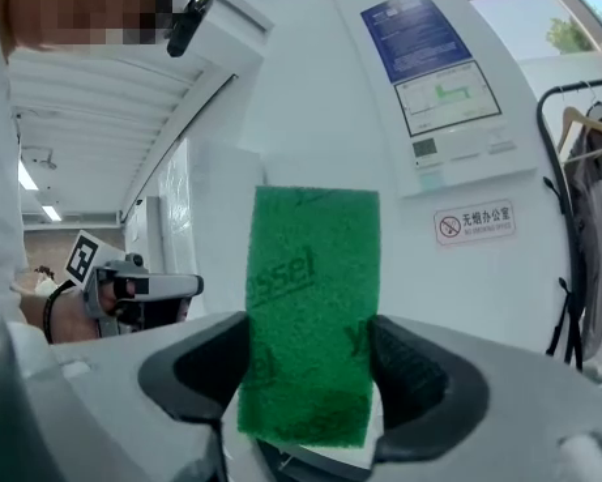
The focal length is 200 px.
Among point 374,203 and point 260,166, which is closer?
point 374,203

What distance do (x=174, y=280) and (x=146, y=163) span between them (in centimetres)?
319.7

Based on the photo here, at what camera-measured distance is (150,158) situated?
86.93 inches

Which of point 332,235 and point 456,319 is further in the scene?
point 456,319

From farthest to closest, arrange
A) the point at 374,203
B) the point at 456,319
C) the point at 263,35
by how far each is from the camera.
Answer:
the point at 263,35, the point at 456,319, the point at 374,203

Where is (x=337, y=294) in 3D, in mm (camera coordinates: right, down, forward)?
(18, 27, 96)

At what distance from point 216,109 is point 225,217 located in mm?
1120

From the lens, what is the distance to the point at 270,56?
0.890 m

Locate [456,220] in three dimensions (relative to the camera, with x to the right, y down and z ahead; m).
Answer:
(0.471, -0.051, 0.501)

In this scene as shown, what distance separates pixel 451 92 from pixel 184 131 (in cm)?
218.3

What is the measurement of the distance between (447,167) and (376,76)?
0.434 metres

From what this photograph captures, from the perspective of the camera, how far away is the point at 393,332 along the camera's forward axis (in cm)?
7.4

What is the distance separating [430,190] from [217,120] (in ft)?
4.865

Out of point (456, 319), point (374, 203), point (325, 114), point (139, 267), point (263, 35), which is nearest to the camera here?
point (374, 203)

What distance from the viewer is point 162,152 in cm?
196.8

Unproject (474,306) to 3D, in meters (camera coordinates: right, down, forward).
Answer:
(0.532, 0.221, 0.485)

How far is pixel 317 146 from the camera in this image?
30.29 inches

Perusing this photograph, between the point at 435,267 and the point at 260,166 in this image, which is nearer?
the point at 435,267

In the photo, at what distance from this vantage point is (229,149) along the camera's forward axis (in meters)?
0.807

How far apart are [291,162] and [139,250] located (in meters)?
1.078

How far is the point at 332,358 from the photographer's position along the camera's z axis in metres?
0.090

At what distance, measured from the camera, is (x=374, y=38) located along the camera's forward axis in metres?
0.516

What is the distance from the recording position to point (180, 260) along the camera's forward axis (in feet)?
2.426
